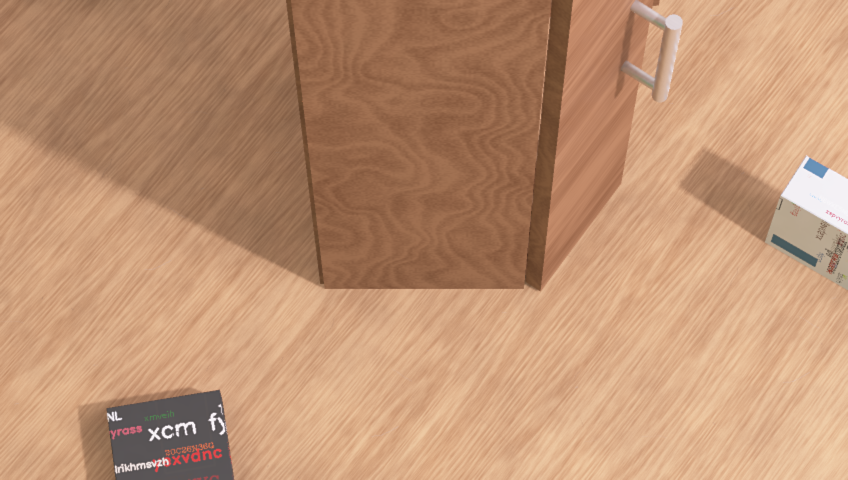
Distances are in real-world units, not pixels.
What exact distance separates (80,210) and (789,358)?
1.817 ft

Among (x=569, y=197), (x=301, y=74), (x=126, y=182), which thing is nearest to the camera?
(x=301, y=74)

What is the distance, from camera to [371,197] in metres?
1.705

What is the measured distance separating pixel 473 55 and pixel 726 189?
0.455m

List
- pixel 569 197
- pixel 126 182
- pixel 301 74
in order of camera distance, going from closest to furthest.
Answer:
pixel 301 74
pixel 569 197
pixel 126 182

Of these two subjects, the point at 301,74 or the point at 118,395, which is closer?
the point at 301,74

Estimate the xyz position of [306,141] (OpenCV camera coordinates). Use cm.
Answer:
(-7.8, -6.5, 162.8)

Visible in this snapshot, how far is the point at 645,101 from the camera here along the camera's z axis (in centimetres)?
192.8

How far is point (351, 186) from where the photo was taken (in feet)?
5.536

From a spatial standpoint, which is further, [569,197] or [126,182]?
[126,182]

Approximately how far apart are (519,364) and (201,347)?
0.788 feet

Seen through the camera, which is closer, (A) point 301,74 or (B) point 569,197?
(A) point 301,74

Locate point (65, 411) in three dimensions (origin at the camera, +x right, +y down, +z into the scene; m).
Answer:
(-0.268, 0.128, 1.834)

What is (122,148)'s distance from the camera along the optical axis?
1.915m

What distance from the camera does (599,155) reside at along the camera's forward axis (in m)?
1.760

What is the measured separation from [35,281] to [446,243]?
327 millimetres

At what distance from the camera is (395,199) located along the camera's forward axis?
67.25 inches

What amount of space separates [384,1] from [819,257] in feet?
1.787

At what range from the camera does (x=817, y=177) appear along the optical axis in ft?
5.911

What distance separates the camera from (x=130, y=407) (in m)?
1.807

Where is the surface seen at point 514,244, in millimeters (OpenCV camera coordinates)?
(66, 3, 1785)

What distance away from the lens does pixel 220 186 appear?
190.3cm
